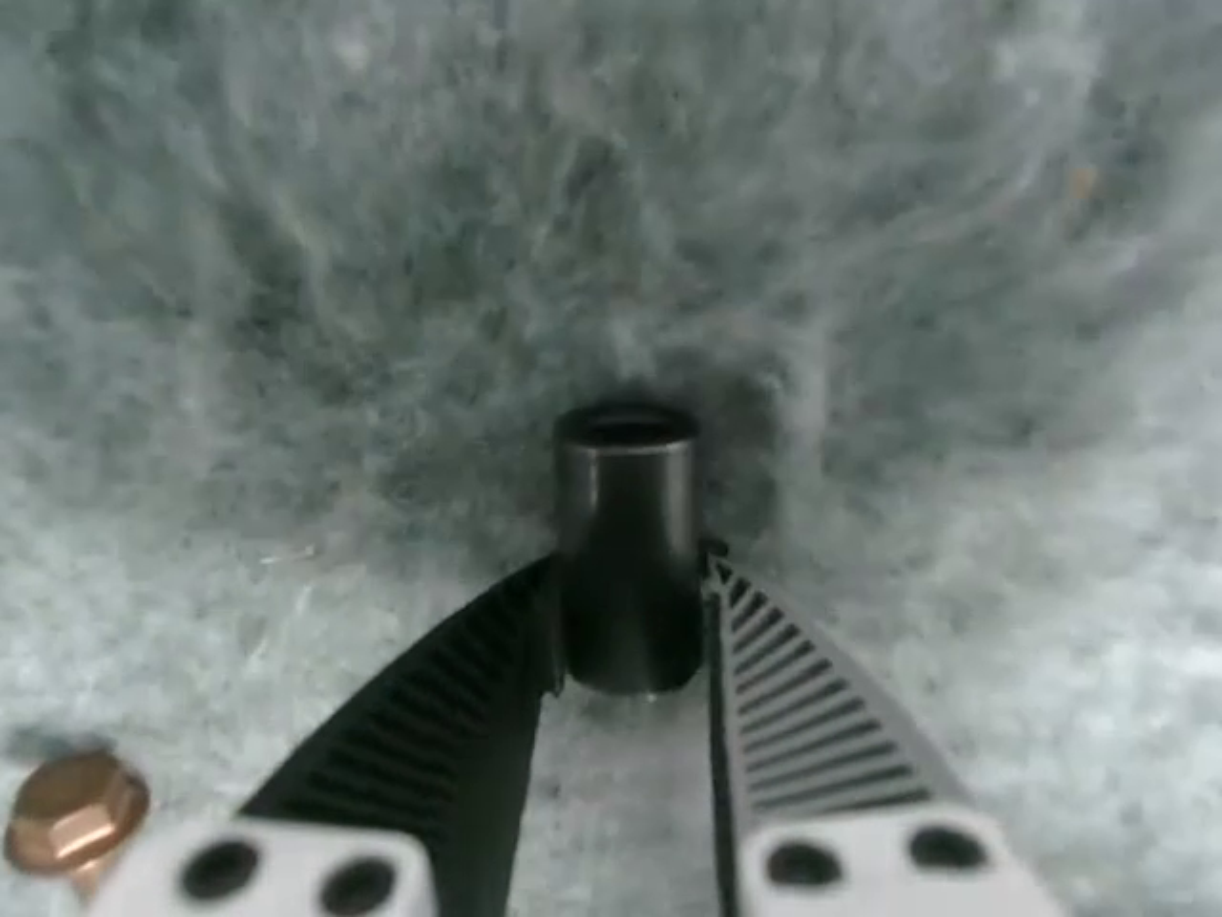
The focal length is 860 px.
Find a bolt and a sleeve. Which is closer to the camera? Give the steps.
Bolt: at (75, 812), depth ≈ 13.5 cm
Sleeve: at (627, 543), depth ≈ 10.5 cm
Depths: 10.5 < 13.5
Closer: sleeve
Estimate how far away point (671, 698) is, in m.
0.13
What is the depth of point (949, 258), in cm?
10.4
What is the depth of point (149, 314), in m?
0.12
